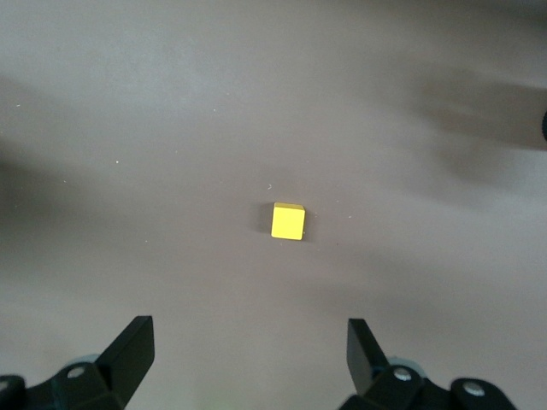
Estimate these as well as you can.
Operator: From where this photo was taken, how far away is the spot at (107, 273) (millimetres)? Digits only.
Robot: 607
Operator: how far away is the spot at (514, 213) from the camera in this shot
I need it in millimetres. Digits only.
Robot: 565
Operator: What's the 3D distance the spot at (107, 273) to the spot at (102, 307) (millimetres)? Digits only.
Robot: 70
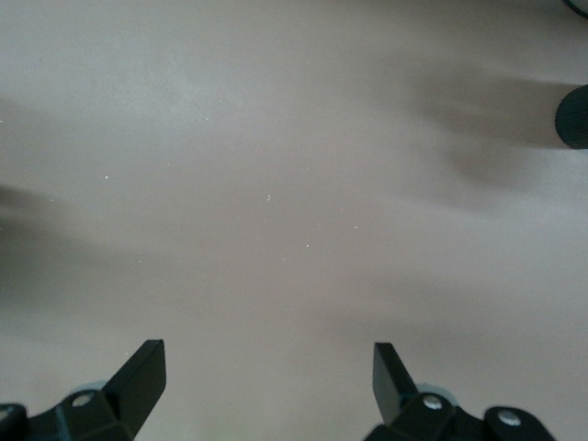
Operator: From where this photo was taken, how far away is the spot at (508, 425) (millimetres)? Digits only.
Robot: 93
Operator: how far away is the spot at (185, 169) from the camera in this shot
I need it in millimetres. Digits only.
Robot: 573
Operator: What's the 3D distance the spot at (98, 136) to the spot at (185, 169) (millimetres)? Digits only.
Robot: 149
